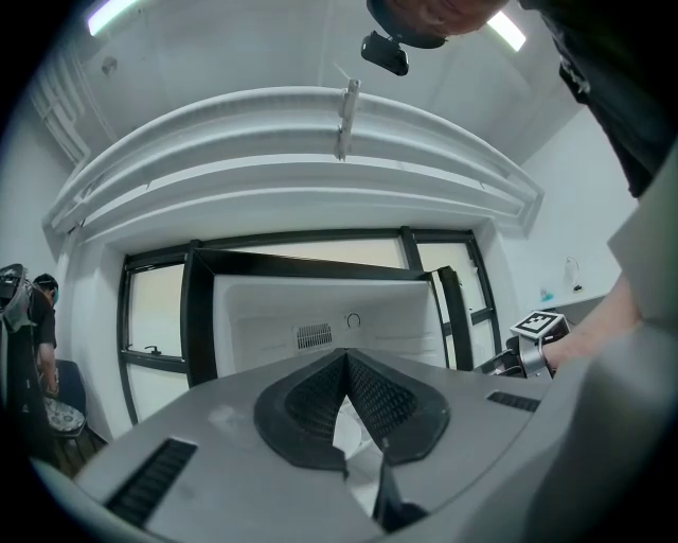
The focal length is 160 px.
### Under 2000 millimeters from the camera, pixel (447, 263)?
yes

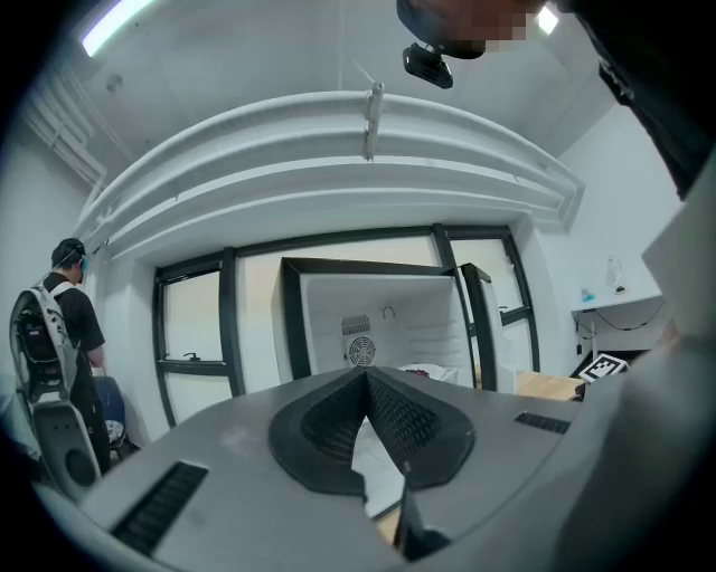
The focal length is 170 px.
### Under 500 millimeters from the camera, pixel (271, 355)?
no

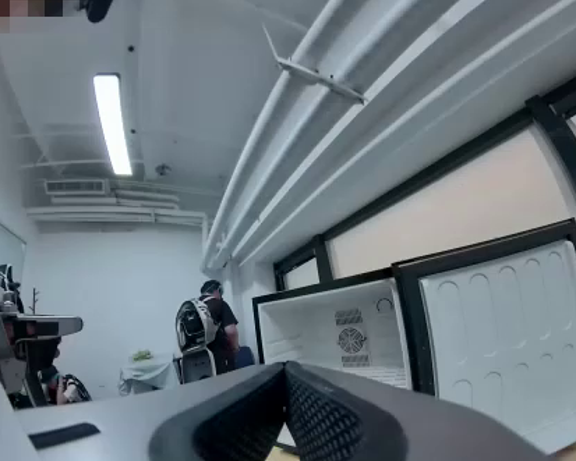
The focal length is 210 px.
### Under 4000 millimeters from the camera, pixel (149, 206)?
yes

